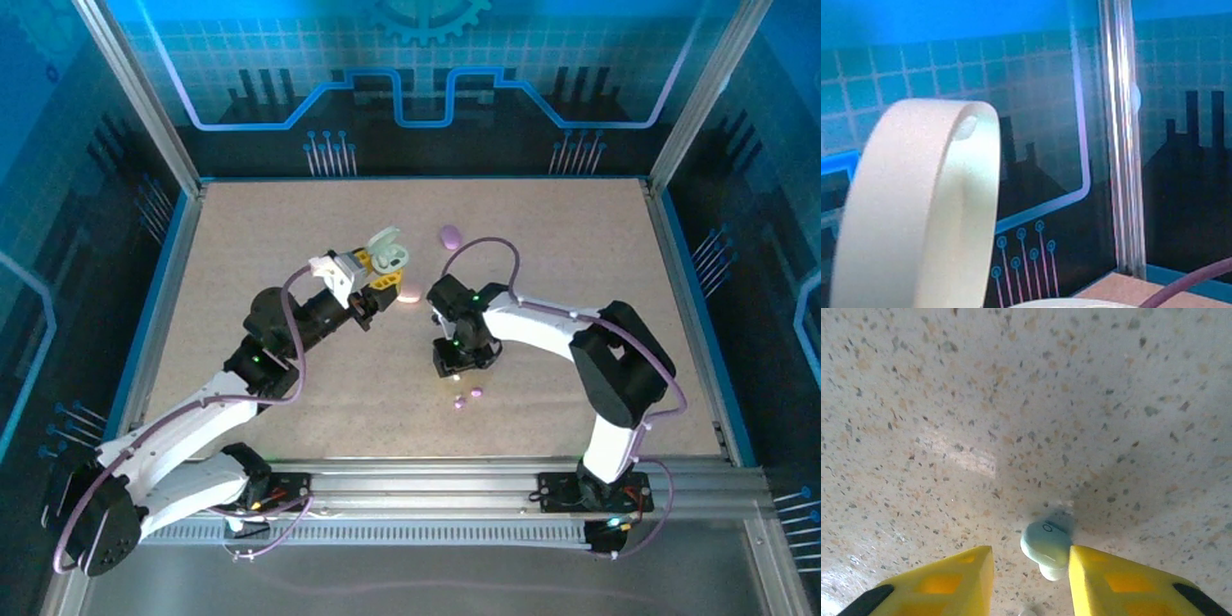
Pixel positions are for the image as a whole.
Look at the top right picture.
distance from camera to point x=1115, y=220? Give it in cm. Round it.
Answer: From the viewpoint of this photo, point x=1115, y=220 is 92 centimeters away.
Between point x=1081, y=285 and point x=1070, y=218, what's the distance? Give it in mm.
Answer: The vector from point x=1081, y=285 to point x=1070, y=218 has a length of 122 millimeters.
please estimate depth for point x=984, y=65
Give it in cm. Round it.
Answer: The z-distance from the camera to point x=984, y=65 is 72 centimeters.
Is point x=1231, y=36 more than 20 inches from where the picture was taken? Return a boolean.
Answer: true
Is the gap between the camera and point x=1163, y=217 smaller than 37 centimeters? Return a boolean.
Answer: false
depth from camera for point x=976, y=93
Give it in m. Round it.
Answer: Point x=976, y=93 appears at a camera distance of 0.72 meters.
